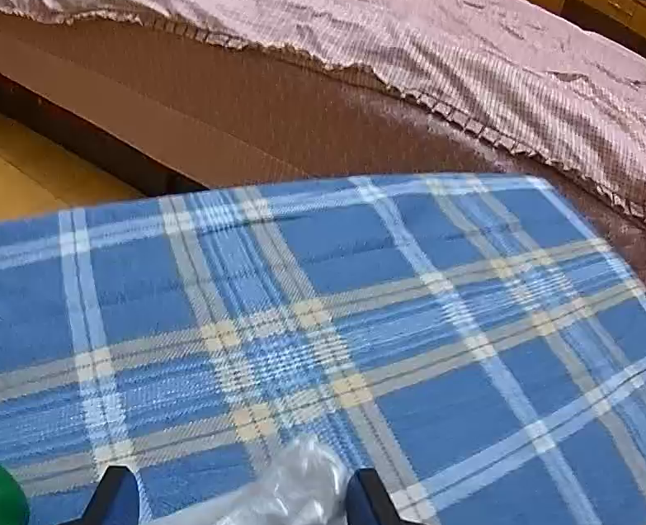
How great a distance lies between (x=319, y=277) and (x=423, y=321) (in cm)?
4.8

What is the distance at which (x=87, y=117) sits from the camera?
1028mm

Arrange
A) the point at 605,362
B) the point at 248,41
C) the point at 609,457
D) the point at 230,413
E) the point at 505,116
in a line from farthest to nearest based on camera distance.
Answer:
the point at 248,41, the point at 505,116, the point at 605,362, the point at 609,457, the point at 230,413

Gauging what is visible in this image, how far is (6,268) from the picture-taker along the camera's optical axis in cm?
18.1

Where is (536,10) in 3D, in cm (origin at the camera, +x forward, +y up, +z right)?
(155.3, 92.5, 78.5)

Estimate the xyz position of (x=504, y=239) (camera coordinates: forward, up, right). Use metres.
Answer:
(0.276, 0.015, 0.103)

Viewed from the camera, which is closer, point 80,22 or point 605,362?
point 605,362

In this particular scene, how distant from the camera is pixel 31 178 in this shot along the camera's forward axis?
1.073 meters

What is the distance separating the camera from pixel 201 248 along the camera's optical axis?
214 mm

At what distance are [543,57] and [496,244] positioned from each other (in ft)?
2.888

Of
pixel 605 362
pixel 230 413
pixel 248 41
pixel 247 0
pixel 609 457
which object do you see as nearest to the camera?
pixel 230 413

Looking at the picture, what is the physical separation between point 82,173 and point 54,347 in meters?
1.094

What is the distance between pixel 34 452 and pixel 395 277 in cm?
16.5

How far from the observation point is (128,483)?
99 millimetres

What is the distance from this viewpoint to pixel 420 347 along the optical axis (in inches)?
7.91

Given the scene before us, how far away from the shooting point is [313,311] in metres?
0.202

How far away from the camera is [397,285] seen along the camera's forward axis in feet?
0.738

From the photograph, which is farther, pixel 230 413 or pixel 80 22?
pixel 80 22

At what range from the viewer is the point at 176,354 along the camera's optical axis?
17.2 centimetres

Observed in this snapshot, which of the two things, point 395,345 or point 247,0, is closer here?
point 395,345

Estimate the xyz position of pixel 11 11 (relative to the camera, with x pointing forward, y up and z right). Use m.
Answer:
(0.951, 0.649, -0.704)

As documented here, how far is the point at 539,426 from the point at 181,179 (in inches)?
35.37

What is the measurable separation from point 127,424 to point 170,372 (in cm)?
2.5
